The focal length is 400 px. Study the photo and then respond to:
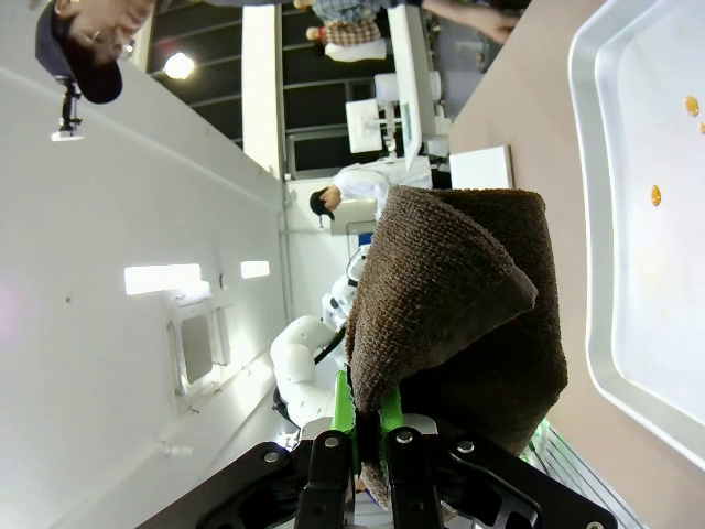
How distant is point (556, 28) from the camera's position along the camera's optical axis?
38.0cm

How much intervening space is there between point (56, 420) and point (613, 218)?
7.076 feet

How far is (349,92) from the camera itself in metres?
6.219

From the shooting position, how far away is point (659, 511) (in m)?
0.235

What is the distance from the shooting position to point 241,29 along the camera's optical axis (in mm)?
5702

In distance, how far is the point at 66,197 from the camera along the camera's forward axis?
1.725 metres

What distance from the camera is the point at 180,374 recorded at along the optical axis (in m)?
2.743

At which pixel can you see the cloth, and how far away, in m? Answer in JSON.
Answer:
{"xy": [462, 297], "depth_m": 0.125}

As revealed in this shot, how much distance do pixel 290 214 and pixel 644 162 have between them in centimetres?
610.8

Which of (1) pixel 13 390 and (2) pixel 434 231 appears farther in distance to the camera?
(1) pixel 13 390

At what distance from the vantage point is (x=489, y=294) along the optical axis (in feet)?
0.409

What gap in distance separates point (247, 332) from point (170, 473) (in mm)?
2098

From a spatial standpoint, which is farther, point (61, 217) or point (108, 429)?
point (108, 429)

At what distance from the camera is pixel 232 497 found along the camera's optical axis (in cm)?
8.9

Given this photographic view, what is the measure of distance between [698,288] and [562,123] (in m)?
0.283

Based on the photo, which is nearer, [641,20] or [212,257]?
[641,20]

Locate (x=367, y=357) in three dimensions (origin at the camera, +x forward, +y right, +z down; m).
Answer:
(0.130, 0.005, 0.028)

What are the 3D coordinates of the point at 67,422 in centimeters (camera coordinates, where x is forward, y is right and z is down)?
(153.9, -140.7, 75.0)
